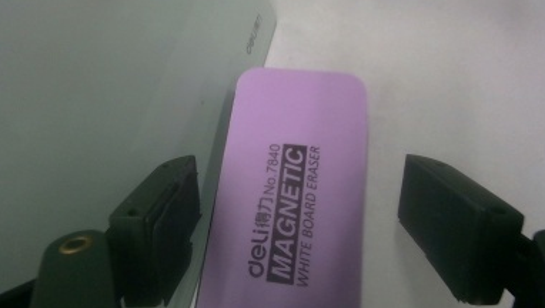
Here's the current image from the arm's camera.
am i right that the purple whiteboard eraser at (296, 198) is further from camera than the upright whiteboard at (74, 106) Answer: Yes
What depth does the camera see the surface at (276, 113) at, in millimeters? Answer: Around 115 mm
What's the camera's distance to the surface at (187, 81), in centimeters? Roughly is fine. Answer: Around 11 cm
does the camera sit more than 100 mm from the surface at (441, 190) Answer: No
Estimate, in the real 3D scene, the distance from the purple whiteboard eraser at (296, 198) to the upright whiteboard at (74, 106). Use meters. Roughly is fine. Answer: Around 0.07 m
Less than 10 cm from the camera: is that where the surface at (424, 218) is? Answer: Yes
